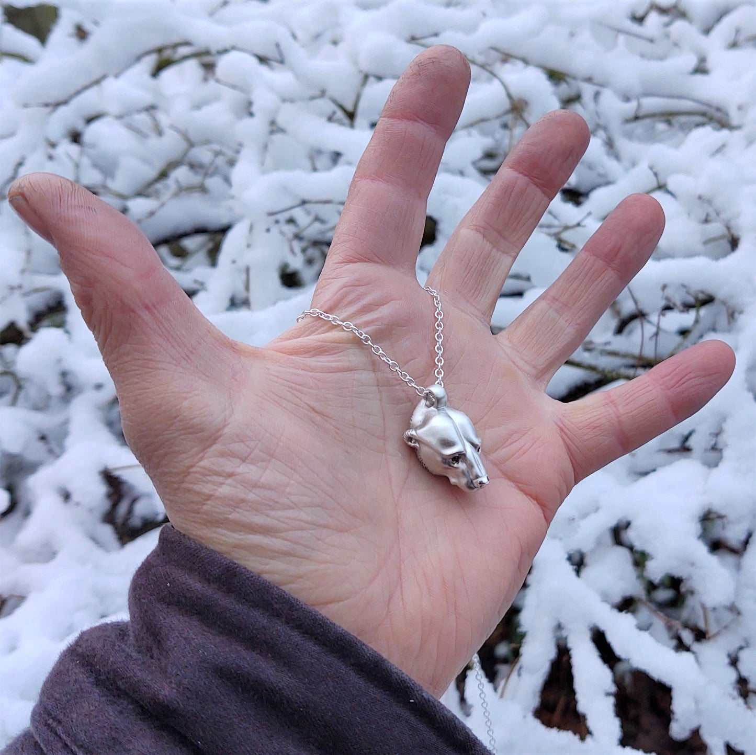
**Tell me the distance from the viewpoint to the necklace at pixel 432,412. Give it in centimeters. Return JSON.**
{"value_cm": 25.2}

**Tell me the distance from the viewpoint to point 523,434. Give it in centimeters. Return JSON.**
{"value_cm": 26.8}

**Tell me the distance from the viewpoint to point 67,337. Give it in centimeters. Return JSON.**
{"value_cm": 30.1}

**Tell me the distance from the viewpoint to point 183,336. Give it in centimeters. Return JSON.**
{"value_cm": 21.9}

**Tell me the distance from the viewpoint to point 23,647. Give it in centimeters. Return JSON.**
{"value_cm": 25.5}

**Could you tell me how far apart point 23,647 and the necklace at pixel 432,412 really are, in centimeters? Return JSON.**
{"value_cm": 13.0}

